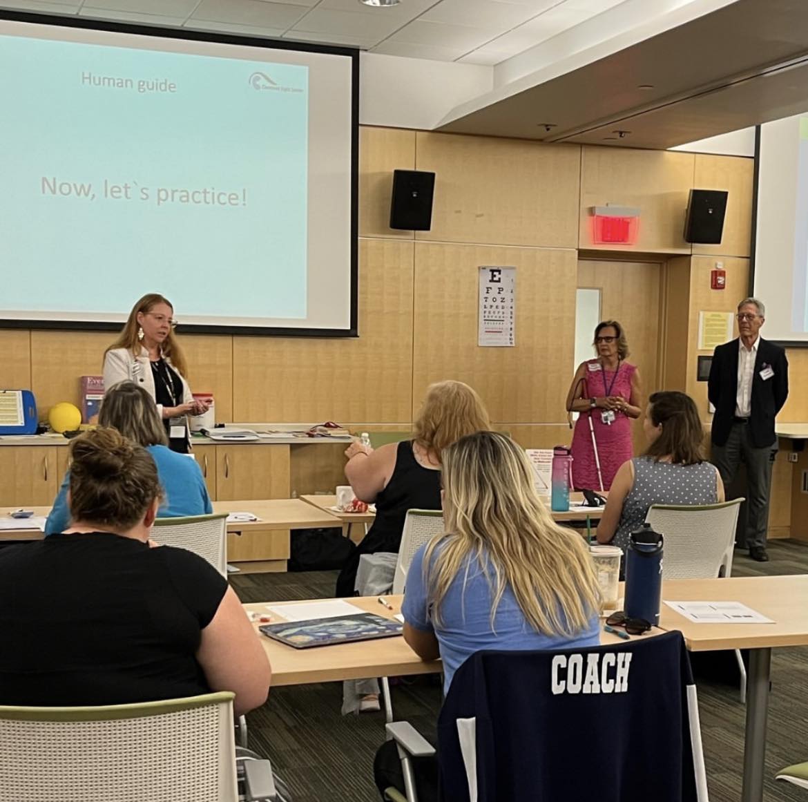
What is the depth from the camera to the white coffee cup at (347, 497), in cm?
452.3
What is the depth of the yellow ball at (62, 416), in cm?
643.0
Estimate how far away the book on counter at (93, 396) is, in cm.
659.4
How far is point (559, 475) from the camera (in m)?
4.609
